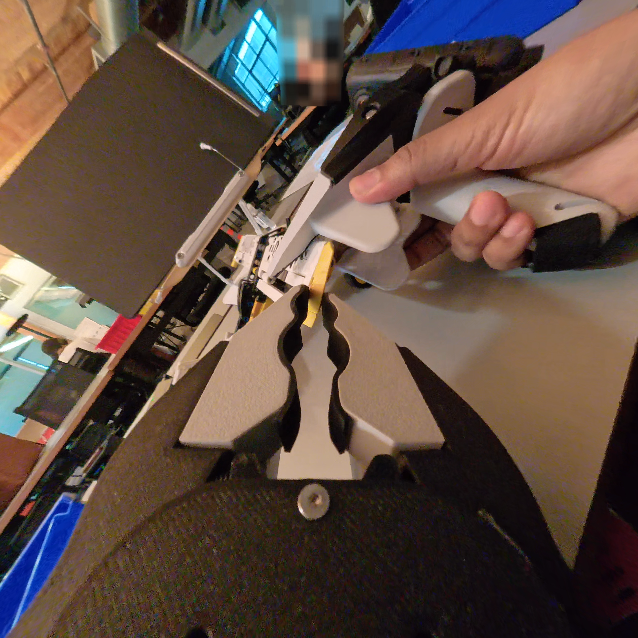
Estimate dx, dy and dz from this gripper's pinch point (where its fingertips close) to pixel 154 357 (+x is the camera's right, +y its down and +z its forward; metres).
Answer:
(-1.155, 0.287, 1.729)

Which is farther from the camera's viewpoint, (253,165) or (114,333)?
(114,333)

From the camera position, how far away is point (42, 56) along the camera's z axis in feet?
11.652

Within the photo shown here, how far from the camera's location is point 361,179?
0.454ft

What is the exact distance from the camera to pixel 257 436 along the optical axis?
0.067m

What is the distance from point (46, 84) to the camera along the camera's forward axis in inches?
151.06

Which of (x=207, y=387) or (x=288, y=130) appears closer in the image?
(x=207, y=387)

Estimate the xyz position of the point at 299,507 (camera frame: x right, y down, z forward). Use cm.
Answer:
(-0.4, 3.5, 4.9)

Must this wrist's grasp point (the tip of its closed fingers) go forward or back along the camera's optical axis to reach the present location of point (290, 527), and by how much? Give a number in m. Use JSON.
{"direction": "back", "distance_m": 0.106}

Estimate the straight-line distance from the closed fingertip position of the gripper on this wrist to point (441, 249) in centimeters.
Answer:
9.9

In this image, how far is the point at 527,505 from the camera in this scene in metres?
0.054

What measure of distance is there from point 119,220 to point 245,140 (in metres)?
0.271

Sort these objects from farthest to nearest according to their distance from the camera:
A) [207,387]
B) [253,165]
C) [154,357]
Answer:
[154,357], [253,165], [207,387]

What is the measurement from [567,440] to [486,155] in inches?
5.09

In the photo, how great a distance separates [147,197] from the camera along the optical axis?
470mm

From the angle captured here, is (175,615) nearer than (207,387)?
Yes

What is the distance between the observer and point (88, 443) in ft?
1.784

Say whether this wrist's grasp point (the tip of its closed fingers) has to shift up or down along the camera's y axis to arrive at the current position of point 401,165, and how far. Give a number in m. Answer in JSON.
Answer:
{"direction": "up", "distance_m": 0.059}

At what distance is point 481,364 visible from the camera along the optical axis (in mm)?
154

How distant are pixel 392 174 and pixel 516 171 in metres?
0.069

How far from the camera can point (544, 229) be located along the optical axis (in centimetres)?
12.9

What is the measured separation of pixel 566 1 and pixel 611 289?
0.361 meters

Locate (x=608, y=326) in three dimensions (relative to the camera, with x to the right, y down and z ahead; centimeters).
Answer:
(13.3, 0.3, 12.3)

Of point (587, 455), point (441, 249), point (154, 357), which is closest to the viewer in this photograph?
point (587, 455)

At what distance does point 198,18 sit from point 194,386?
756.0 cm

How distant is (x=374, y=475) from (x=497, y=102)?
15.1cm

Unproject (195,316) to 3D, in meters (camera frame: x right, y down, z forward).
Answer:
(-0.988, -0.020, 2.137)
